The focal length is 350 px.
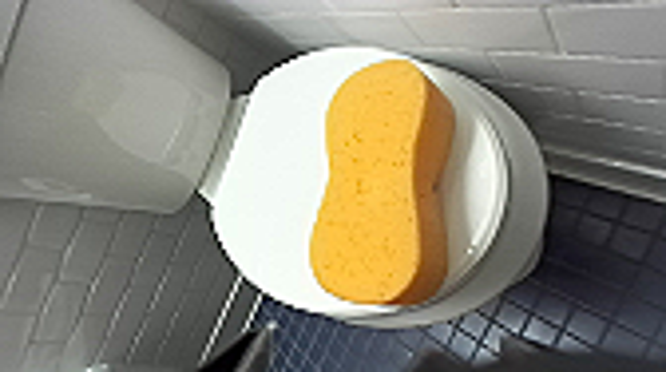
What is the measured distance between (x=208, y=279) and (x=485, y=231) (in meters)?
0.91

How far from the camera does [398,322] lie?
0.40m

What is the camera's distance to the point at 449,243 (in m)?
0.32

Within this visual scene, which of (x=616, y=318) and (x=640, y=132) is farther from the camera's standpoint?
(x=616, y=318)

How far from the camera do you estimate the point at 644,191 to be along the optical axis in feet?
1.89

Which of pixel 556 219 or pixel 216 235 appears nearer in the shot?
pixel 556 219

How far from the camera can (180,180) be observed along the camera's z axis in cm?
68.4

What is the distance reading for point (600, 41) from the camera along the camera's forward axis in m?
0.30

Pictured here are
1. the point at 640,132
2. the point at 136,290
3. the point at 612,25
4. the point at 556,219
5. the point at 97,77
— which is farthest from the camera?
the point at 136,290

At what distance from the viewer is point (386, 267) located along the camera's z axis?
0.29m

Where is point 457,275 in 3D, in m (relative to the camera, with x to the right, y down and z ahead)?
(0.124, 0.080, 0.319)

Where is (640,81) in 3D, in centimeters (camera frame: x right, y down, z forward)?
(30.0, -10.3, 32.5)

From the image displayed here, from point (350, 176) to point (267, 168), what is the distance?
0.27 metres

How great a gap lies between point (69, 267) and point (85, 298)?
9.6 centimetres

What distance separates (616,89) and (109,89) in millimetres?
660

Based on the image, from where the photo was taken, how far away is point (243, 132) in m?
0.61

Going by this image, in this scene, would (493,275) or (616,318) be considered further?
(616,318)

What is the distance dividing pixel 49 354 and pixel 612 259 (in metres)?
1.19

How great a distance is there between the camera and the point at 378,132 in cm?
32.6

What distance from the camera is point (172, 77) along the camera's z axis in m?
0.60

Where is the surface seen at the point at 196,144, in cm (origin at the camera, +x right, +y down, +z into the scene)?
(-24.7, -8.7, 67.0)

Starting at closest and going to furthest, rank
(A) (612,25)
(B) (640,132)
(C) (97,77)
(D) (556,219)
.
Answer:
(A) (612,25) < (B) (640,132) < (C) (97,77) < (D) (556,219)

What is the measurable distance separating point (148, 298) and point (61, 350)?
0.21 m
